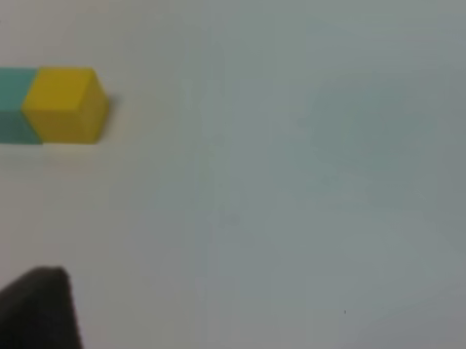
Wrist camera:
Question: If you push the yellow cube @ (65,105) toward the centre of the photo, on which side of it are you, right or left?
Answer: left

Question: Would the yellow cube @ (65,105) get closer to the centre if the camera's view shifted left?
Answer: yes

Question: Which of the image's two halves, right or left, should you print if you want the teal cube @ (3,87) in the print?
Answer: left

